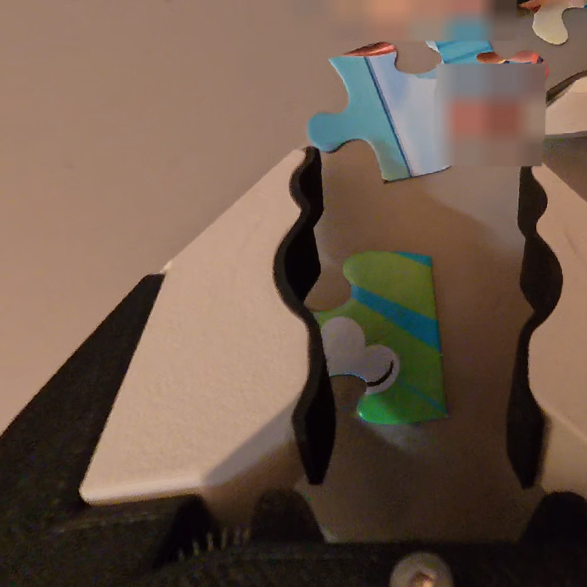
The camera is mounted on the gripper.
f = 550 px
Estimate how far from the lens point [374, 377] is. Measure in millimeters. Number only.
152
Estimate how far from the lens point [46, 374] is. Measure in millimeters. Number only.
152
Estimate how far from the lens point [24, 381] is. Measure in millimeters. Number only.
152
